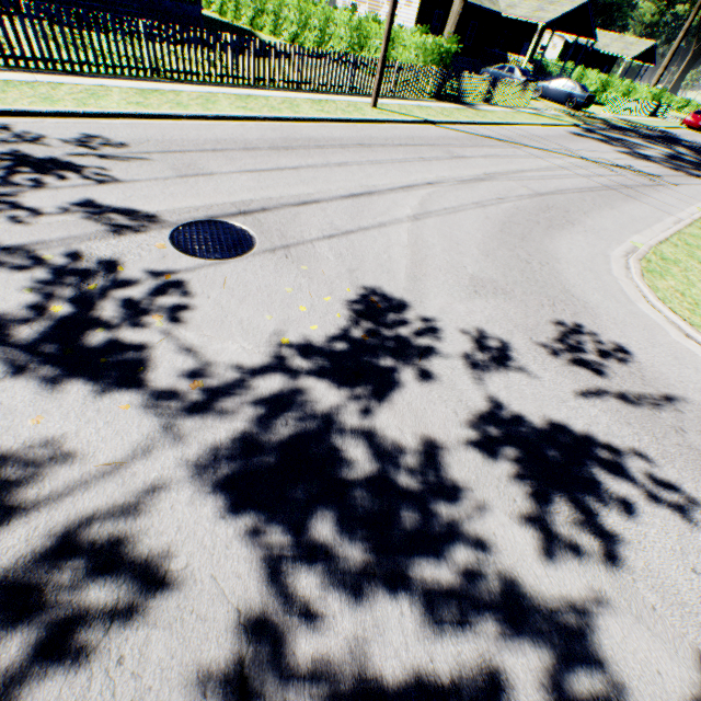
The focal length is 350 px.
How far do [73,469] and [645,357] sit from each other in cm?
653

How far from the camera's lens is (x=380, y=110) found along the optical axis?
13047 millimetres

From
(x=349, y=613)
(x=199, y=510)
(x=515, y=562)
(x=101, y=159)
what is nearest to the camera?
(x=349, y=613)

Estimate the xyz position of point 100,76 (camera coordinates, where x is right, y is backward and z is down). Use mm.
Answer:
(-6644, -9305, -7284)

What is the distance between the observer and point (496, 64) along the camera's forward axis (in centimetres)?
3316

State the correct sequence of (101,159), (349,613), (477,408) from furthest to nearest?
(101,159)
(477,408)
(349,613)

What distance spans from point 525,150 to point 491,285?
1110 centimetres

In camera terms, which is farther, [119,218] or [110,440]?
[119,218]

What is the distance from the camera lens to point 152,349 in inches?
132

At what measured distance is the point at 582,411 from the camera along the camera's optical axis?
3.86m

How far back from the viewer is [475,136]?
44.2 feet

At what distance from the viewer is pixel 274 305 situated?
4.16 m

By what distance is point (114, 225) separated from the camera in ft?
15.5

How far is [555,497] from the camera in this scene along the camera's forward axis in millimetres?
3047

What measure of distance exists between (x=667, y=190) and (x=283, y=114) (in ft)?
46.4

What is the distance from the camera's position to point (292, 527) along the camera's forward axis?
2.48 meters

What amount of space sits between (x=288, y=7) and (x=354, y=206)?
24.7 metres

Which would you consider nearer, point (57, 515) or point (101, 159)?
point (57, 515)

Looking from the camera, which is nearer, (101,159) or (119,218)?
(119,218)

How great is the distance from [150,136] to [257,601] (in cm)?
863

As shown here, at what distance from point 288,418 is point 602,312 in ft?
17.3

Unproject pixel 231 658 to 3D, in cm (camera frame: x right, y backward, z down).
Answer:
(-66, -195, 172)

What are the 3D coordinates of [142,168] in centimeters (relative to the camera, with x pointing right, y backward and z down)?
(-362, -611, -318)
